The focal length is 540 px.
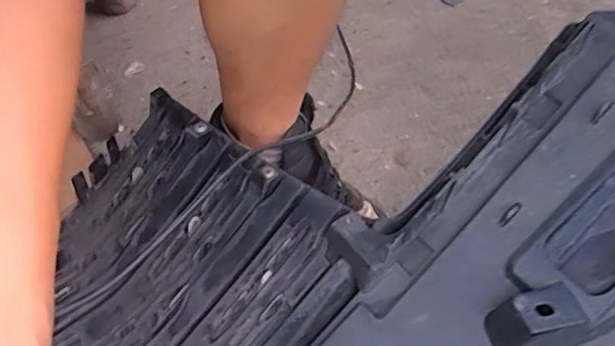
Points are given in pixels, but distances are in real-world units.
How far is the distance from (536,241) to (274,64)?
208mm

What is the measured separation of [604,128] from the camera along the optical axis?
33.9cm

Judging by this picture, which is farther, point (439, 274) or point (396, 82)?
point (396, 82)

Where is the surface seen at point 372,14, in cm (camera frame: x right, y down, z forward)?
(10.1, -25.2, 83.2)

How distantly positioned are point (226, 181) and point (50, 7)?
0.716 feet

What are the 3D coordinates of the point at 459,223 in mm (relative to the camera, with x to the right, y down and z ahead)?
(102, 32, 376)

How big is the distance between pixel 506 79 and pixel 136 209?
0.56m

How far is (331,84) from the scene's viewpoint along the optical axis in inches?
29.29

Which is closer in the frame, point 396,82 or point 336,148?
point 336,148

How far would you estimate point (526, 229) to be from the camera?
1.145 feet

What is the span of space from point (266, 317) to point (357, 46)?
1.575 ft

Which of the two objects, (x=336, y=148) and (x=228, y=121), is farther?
(x=336, y=148)

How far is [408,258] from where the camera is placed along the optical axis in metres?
0.39

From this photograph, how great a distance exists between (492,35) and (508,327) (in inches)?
24.07

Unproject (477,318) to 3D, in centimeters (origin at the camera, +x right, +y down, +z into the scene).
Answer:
(10.4, 8.8, 35.3)

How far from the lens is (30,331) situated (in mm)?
254

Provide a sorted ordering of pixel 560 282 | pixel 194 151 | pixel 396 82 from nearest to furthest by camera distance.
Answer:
pixel 560 282 < pixel 194 151 < pixel 396 82

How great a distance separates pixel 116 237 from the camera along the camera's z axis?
19.45 inches

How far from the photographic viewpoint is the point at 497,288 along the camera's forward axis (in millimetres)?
351

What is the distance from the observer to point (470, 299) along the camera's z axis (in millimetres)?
357

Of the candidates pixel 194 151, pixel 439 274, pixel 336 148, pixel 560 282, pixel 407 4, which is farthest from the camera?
pixel 407 4

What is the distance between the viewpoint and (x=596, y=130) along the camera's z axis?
0.34m

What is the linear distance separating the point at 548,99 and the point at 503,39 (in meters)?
0.51
